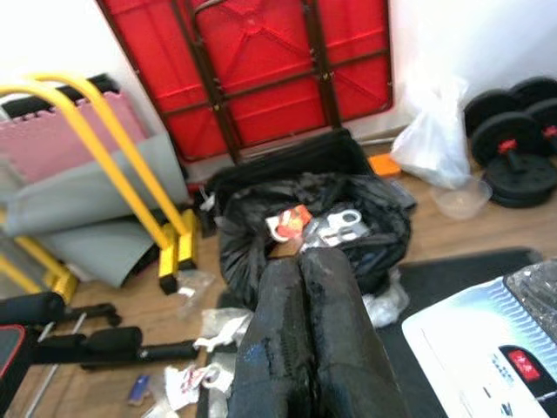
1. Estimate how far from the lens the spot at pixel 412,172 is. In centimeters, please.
The depth is 125.9 cm.
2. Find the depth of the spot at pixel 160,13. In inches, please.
Depth: 42.1 in.
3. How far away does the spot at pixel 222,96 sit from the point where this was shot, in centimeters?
122.3 cm from the camera.
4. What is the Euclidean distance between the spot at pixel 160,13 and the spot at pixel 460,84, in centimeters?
approx 98.0 cm
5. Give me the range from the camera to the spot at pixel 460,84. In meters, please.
Looks like 1.165 m.
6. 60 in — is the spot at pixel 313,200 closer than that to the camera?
yes
